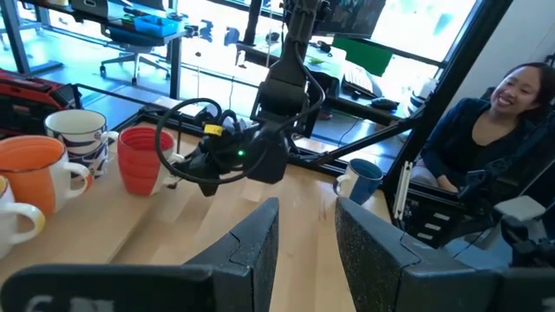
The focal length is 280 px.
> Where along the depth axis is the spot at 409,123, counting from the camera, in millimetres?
687mm.
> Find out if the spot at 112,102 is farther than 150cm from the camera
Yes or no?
Yes.
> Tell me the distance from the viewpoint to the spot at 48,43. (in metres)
3.088m.
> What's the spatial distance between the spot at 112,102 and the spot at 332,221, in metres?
2.430m.
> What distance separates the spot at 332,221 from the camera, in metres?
0.645m.
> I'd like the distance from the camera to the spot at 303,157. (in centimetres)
79.9cm.
